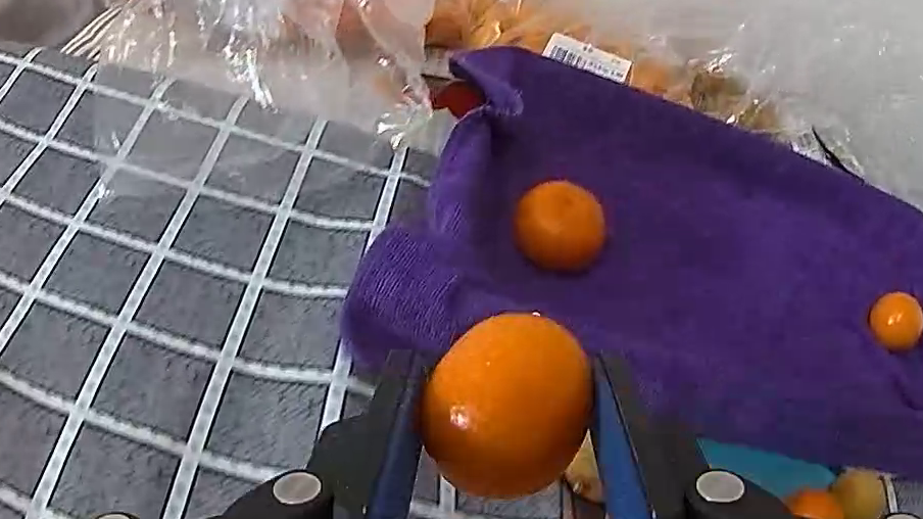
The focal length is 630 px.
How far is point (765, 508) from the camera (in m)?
0.07
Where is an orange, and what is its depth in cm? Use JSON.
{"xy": [506, 400], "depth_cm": 9.9}
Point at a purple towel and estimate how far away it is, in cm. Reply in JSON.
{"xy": [745, 263], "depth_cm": 33.1}
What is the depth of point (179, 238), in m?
0.23
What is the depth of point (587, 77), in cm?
37.0
